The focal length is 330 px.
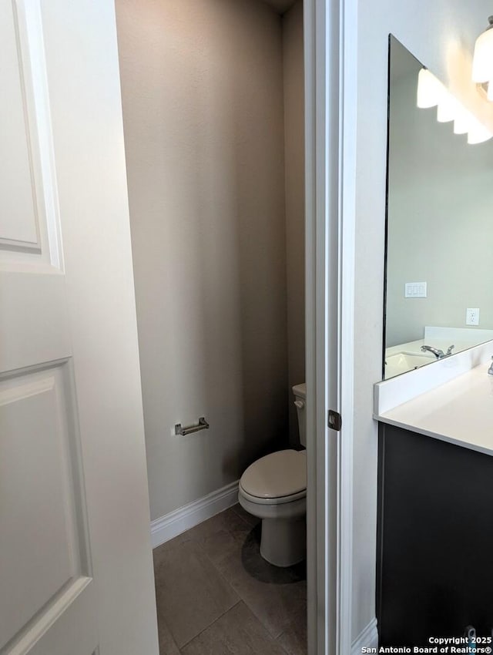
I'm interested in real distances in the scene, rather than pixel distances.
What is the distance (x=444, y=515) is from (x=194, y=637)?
104 cm

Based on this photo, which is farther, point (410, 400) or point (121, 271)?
point (410, 400)

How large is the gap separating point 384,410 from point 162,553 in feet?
4.42

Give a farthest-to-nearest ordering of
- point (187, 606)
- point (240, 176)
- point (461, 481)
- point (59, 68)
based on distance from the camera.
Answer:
1. point (240, 176)
2. point (187, 606)
3. point (461, 481)
4. point (59, 68)

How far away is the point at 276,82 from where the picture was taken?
1935 millimetres

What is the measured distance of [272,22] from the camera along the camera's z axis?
1881mm

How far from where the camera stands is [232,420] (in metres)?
1.93

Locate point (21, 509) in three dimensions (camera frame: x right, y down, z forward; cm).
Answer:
(-28, 23, 41)

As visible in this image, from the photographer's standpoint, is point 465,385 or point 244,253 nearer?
point 465,385

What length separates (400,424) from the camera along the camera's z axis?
1.00 m

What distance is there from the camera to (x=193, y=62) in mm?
1587

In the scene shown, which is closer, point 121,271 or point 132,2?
point 121,271

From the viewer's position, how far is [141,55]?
1432 mm

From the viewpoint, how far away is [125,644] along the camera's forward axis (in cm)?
58

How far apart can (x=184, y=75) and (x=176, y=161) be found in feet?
1.32

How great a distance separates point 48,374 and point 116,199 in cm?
29

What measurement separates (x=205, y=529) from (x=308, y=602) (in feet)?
2.78

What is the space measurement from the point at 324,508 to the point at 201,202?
4.80 ft

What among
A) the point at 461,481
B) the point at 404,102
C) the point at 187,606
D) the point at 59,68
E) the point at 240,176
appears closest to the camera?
the point at 59,68

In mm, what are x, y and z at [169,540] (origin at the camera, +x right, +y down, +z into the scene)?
(-405, 1115, 1713)

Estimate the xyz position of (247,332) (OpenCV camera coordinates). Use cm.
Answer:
(1, 3, 195)

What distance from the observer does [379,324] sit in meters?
1.06

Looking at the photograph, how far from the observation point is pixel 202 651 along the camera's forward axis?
1194 millimetres
